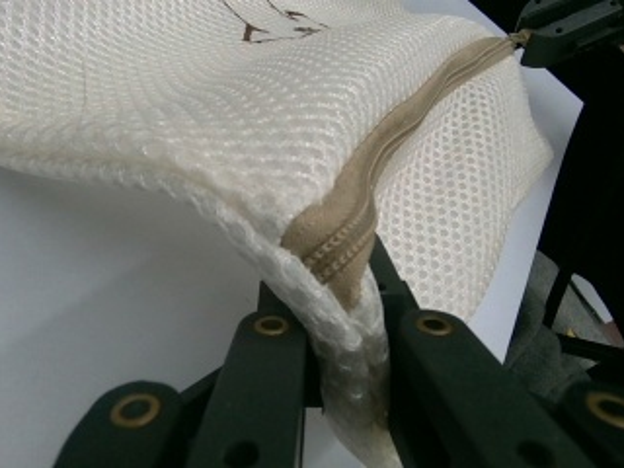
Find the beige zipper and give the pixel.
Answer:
(373, 174)

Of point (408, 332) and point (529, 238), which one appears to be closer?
point (408, 332)

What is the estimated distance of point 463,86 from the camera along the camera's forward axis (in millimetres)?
170

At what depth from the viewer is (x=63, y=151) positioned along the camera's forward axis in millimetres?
81

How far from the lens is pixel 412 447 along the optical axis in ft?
0.22

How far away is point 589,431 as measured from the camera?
2.05 inches

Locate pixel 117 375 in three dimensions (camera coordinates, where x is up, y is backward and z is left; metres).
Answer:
(-0.033, -0.097, 0.046)

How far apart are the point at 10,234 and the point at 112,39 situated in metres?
0.07

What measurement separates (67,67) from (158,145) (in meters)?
0.06

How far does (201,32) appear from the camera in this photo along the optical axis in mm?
166

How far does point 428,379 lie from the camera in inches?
2.30

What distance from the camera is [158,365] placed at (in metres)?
0.10

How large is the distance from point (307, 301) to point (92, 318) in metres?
0.06

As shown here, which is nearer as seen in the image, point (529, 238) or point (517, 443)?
point (517, 443)

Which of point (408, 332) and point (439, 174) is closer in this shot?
point (408, 332)

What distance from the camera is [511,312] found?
18.5cm

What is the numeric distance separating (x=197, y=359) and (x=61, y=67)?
86 millimetres

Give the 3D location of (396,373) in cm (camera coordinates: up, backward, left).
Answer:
(-2.3, -7.1, -1.4)
